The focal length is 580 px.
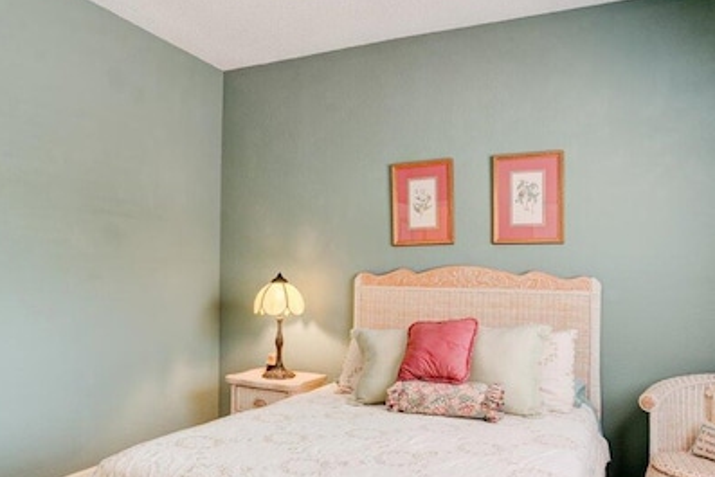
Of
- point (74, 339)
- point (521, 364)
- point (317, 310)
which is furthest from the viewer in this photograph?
point (317, 310)

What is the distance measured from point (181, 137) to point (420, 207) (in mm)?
1774

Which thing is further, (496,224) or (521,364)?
(496,224)

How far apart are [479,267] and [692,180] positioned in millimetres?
1218

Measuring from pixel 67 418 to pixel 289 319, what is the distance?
5.03ft

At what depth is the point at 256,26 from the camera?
3739 mm

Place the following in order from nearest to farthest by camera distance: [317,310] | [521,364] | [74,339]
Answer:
[521,364] < [74,339] < [317,310]

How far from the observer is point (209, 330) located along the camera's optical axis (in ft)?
14.1

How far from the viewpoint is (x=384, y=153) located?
3906 millimetres

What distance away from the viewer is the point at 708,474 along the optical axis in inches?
93.4

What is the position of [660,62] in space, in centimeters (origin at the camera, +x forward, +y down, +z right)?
(321, -95, 165)

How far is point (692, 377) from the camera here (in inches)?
113

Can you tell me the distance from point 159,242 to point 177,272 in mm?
265

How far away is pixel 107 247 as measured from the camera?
351 cm

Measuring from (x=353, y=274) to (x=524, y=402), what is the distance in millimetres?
1611

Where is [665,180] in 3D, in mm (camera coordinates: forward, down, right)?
(3146, -305, 1663)

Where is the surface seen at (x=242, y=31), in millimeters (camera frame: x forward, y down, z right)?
(3822, -1334, -750)

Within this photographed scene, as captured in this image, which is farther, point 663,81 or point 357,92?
point 357,92

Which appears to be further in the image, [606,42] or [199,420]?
[199,420]

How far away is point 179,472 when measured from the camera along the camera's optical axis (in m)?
1.84

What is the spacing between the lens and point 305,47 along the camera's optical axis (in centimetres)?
409

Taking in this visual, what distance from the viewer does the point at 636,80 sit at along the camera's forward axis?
3256 millimetres

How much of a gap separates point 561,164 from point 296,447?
89.1 inches
